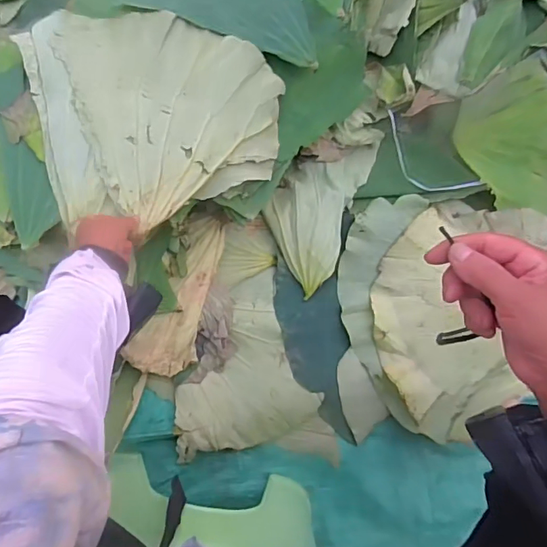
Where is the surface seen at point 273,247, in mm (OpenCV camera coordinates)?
(-7, -44, 800)

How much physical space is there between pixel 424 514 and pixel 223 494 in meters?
0.31

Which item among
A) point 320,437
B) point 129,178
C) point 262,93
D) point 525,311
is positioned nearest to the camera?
point 525,311

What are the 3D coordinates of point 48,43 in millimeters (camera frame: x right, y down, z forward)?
(-317, -321, 631)

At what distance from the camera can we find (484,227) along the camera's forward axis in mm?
841

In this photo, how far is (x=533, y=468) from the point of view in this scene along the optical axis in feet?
1.16

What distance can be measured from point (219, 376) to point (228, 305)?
0.11 metres

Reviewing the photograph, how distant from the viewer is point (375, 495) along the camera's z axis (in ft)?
2.53

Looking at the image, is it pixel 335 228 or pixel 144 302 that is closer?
pixel 144 302

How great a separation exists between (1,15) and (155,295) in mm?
579

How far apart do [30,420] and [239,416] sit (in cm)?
51.0

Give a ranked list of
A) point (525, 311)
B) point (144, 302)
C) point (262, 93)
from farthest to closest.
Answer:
point (262, 93) > point (144, 302) > point (525, 311)

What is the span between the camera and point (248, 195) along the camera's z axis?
2.316ft

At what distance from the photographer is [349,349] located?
31.46 inches

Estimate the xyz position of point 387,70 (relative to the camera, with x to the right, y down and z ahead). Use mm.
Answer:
(179, -334, 822)

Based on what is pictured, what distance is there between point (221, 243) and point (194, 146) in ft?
0.56

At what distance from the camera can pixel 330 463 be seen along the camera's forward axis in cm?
76.3

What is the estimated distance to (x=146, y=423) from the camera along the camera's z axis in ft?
2.29

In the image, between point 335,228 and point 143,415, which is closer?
point 143,415

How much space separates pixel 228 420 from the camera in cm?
73.5

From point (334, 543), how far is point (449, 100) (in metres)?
0.71

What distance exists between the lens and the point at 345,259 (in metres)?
0.81

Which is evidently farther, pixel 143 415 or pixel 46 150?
pixel 143 415
